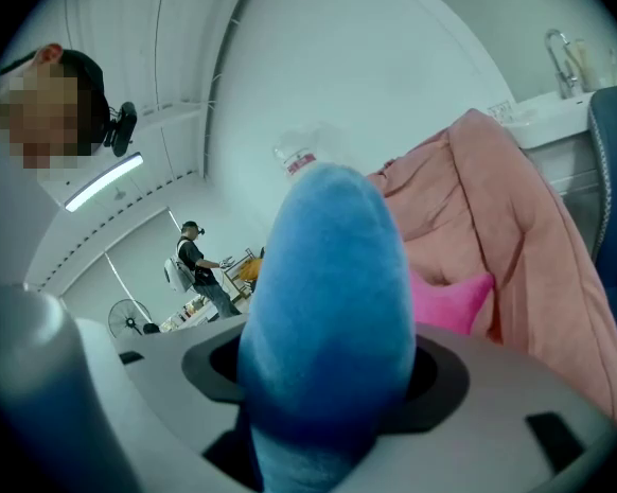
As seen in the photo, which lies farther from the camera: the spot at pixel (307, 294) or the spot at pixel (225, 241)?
The spot at pixel (225, 241).
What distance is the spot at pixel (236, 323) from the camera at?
About 0.087 meters.
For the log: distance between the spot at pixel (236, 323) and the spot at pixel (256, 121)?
About 1.741 meters.
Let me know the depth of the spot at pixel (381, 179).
About 0.409 meters.
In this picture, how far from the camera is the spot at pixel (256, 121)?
About 1.241 meters.
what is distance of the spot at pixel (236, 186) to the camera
About 2.272 meters.
